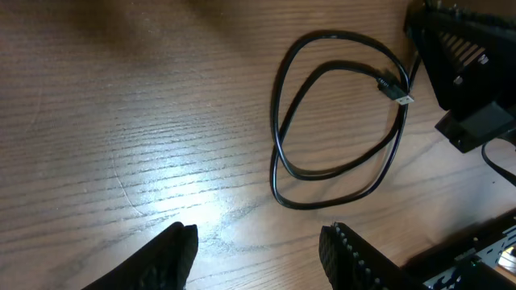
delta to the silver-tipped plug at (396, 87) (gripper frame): right by 12.3 cm, up by 1.6 cm, forward by 16.3 cm
